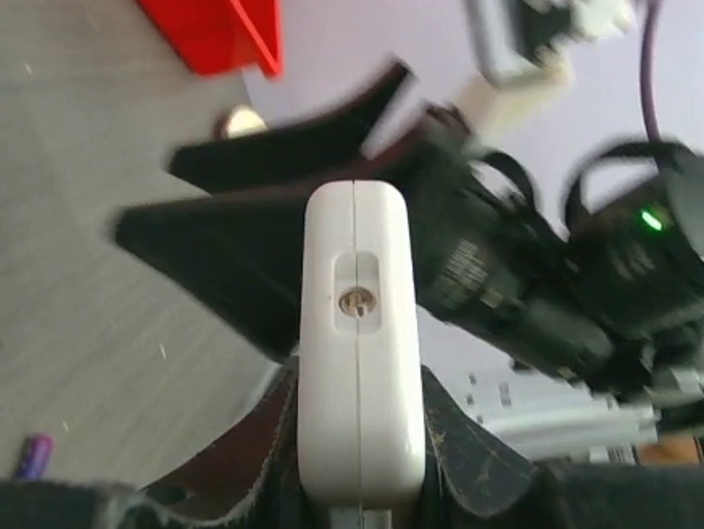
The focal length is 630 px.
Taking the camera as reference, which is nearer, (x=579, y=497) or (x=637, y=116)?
(x=579, y=497)

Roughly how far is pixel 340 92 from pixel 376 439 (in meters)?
0.72

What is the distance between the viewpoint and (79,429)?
343 mm

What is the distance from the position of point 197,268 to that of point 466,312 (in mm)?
112

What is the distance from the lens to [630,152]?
26.7cm

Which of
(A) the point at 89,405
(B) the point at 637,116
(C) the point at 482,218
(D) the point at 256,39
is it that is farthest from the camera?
(B) the point at 637,116

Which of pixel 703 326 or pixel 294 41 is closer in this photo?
pixel 703 326

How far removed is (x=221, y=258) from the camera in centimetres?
22.6

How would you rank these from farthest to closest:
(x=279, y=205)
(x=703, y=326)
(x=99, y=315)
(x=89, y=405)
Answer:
(x=99, y=315)
(x=89, y=405)
(x=703, y=326)
(x=279, y=205)

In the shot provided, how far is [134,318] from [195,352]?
0.08 metres

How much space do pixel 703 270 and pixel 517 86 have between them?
0.307ft

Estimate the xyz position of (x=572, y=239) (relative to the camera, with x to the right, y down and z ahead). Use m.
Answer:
(0.090, -0.010, 0.255)

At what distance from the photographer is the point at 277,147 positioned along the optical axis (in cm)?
30.1

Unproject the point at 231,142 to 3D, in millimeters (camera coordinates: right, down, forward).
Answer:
(-56, -56, 299)

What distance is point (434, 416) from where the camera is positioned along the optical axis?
107 millimetres

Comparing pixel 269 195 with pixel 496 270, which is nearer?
pixel 269 195

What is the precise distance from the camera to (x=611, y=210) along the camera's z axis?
0.790 ft

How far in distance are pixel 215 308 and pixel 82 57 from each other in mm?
281

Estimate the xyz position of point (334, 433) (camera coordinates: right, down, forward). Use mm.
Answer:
(-2, 22, 81)

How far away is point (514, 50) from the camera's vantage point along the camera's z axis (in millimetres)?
231

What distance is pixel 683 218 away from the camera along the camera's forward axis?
0.21 meters

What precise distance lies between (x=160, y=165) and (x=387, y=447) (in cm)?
45.4

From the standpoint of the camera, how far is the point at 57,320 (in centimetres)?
34.6
